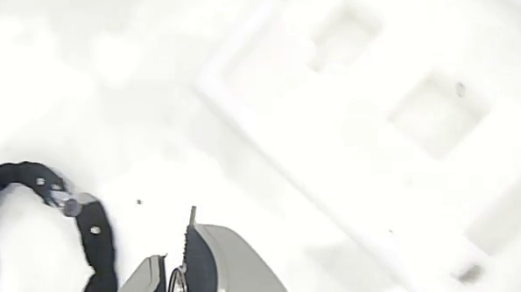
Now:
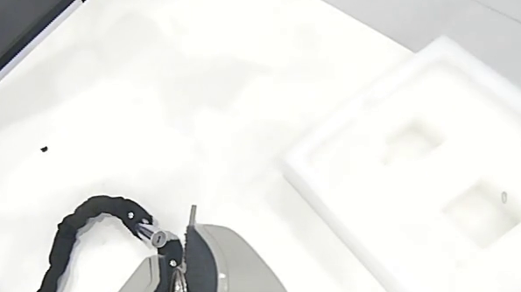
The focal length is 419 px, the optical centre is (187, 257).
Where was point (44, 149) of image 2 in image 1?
out of view
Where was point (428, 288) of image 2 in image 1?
[378, 217]
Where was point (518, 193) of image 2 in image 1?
[478, 81]
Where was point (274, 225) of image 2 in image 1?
[200, 164]
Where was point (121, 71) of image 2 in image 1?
[0, 3]
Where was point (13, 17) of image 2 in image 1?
out of view
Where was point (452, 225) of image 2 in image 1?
[401, 134]
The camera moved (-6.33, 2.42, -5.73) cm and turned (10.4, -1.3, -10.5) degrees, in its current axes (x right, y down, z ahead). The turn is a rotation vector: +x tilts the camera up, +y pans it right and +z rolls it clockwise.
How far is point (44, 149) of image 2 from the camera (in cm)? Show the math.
Same point in image 1: out of view, so can't triangulate
Estimated depth ~ 59.3 cm
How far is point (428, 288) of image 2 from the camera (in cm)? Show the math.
Same point in image 1: (378, 217)
Lens distortion: too large to triangulate
Estimated depth ~ 34.7 cm
